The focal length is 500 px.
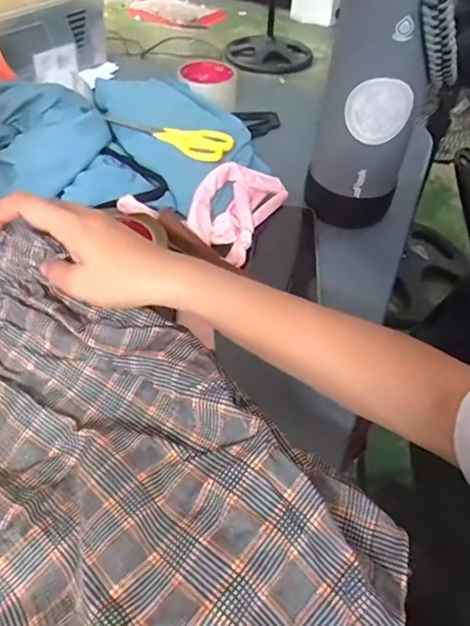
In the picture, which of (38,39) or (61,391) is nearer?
(61,391)

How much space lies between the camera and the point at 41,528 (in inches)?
10.79

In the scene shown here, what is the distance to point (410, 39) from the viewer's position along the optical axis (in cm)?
38.1

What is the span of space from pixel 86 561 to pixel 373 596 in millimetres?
136

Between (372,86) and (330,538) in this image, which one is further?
(372,86)

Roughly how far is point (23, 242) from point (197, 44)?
257.9 centimetres

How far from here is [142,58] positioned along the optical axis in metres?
2.429

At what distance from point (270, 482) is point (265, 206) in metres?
0.317

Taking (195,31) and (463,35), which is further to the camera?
(195,31)

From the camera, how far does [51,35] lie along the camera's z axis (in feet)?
2.163

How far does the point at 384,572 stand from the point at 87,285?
23.5 centimetres

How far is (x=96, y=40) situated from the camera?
730 mm

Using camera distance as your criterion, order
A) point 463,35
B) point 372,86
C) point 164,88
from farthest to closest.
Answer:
point 463,35 → point 164,88 → point 372,86

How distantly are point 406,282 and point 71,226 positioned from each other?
124.8 centimetres

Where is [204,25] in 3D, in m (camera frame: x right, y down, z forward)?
(-0.161, -1.531, 2.562)

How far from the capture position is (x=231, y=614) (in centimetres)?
21.9

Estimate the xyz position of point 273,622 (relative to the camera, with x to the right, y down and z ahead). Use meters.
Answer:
(0.017, 0.136, 0.227)

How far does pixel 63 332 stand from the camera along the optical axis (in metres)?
0.345

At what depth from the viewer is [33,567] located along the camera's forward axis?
0.874 ft

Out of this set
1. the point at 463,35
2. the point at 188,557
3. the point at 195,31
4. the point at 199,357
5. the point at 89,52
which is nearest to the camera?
the point at 188,557

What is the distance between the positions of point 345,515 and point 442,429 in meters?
0.105

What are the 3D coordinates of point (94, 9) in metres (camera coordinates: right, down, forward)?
(-0.206, -0.446, 0.701)

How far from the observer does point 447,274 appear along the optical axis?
4.798 feet
